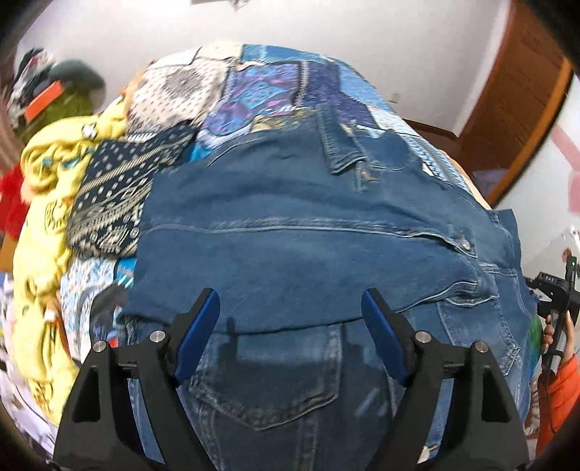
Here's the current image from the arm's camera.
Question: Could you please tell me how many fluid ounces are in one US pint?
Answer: 16 US fluid ounces

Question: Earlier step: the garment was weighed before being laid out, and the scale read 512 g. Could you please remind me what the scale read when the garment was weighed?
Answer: The scale read 512 g.

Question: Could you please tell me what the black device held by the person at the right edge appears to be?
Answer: It appears to be a hand-held gripper.

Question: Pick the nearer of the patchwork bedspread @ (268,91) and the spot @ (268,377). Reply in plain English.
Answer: It looks like the spot @ (268,377) is nearer.

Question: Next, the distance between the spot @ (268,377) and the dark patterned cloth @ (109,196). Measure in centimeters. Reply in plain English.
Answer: Roughly 31.6 cm in a straight line.

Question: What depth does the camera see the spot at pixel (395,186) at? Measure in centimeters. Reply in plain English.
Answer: Depth: 27.0 cm.

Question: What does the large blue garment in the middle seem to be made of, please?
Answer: It seems to be made of denim.

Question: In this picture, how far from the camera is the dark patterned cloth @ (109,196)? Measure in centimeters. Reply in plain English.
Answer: It's roughly 24.5 cm from the lens.

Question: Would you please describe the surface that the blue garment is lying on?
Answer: It is lying on a patchwork cover made of colourful patterned fabrics.

